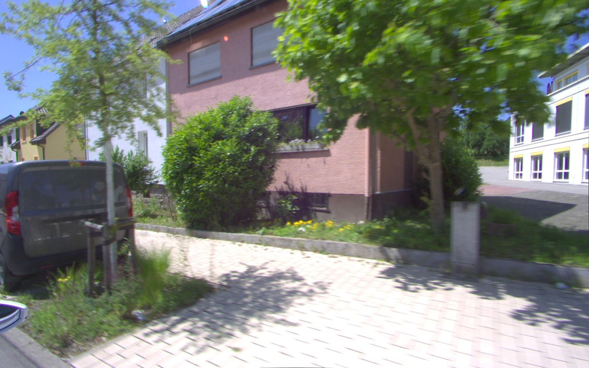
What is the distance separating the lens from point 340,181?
8.30 metres

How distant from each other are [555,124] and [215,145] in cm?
658

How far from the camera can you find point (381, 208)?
781 cm

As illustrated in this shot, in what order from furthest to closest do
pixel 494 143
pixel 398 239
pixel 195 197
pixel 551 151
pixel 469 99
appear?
1. pixel 494 143
2. pixel 551 151
3. pixel 195 197
4. pixel 398 239
5. pixel 469 99

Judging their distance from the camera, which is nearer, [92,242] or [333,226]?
[92,242]

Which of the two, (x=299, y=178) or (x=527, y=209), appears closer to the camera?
(x=299, y=178)

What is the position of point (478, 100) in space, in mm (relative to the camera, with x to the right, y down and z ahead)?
(2197, -1022, 3599)

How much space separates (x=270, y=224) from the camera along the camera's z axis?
7.51 meters

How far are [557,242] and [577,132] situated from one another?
23.7 m

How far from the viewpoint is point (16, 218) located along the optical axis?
4083mm

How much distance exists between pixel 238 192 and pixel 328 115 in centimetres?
294

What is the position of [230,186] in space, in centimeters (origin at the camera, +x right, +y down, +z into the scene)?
(-153, -6, 719)

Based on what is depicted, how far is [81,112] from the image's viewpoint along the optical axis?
133 inches

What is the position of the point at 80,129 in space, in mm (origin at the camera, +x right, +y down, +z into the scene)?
(-3037, -821, 4263)

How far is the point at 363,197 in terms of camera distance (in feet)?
25.9

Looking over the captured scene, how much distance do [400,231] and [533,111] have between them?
2967mm

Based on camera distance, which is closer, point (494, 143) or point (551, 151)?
point (551, 151)

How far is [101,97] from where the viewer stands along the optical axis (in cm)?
369

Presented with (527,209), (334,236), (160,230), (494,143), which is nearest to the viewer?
(334,236)

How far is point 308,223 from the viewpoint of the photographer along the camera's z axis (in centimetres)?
747

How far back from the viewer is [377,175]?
25.3 ft

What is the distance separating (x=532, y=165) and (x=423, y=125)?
3017 centimetres

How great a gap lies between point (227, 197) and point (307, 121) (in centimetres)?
357
